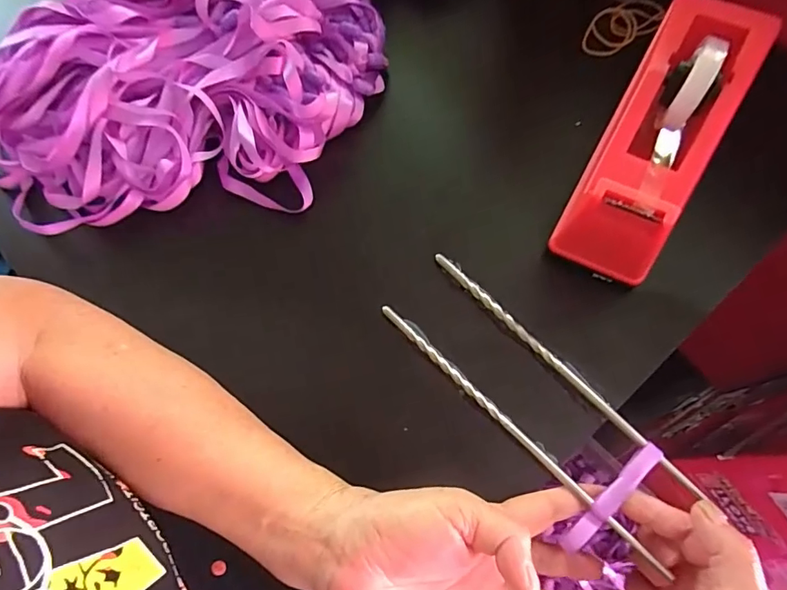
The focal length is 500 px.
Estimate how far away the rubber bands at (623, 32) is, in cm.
36.1
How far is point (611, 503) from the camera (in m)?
0.28
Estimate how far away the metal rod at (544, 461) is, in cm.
29.6
